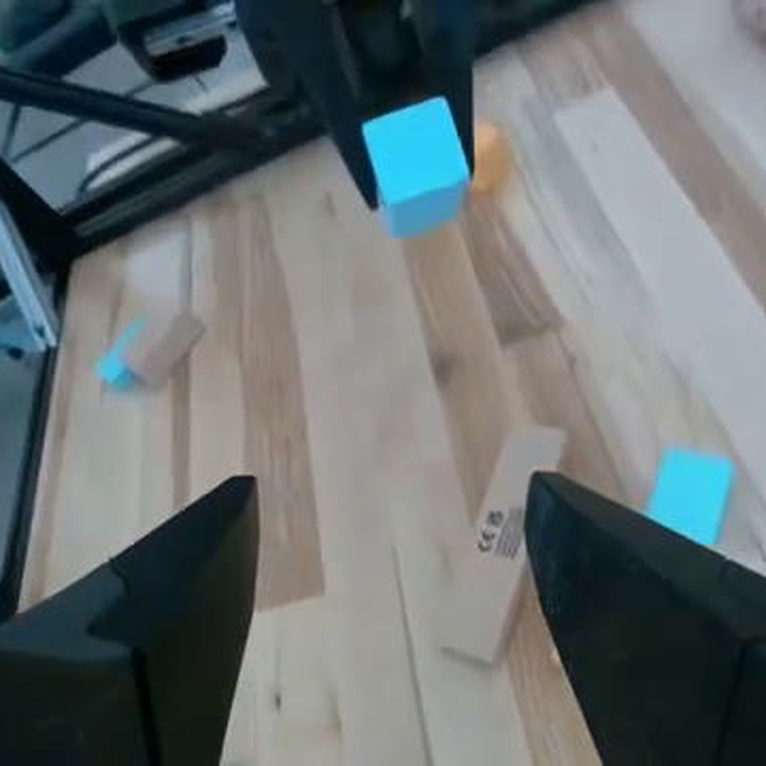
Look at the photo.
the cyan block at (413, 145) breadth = 2.9 cm
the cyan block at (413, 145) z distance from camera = 22.8 cm
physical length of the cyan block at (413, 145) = 4.2 cm
